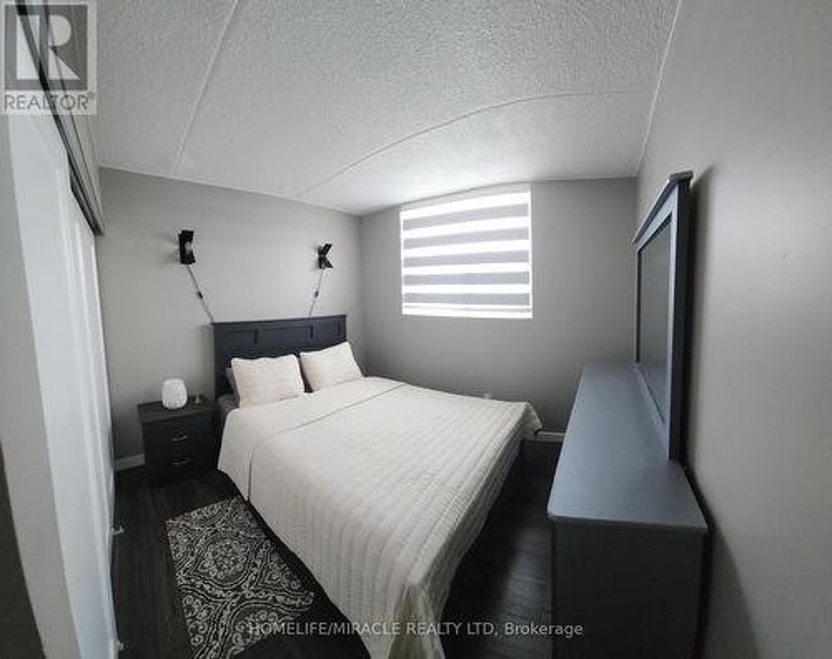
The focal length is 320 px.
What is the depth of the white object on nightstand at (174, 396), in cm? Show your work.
Endpoints: (174, 377), (174, 410)
Real span: about 25.7 cm
Span in the image = 410 - 377 = 33 px
Depth = focal length * real span / span in the image = 320 * 25.7 / 33 = 249.2 cm
